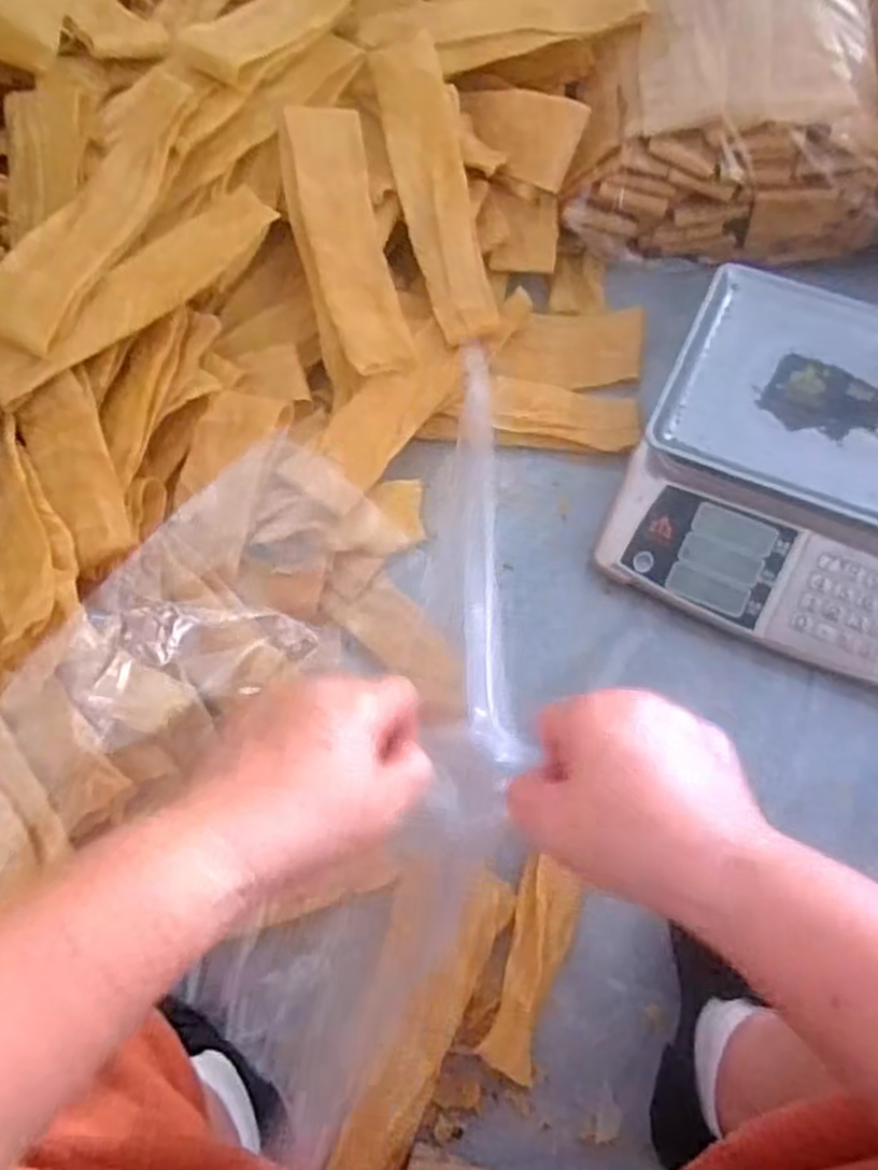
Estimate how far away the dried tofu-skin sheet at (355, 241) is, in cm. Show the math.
Endpoints: (309, 106), (372, 375)
True size ≈ 29.3 cm
Size in pixels = sqrt((372 - 309)^2 + (375 - 106)^2) = 276 px
Focal length ≈ 780 px
Depth = focal length * true size / size in pixels = 780 * 29.3 / 276 = 82.8 cm
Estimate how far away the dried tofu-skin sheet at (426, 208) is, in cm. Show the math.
Endpoints: (403, 35), (468, 343)
True size ≈ 34.5 cm
Size in pixels = sqrt((468 - 403)^2 + (343 - 35)^2) = 315 px
Depth = focal length * true size / size in pixels = 780 * 34.5 / 315 = 85.4 cm
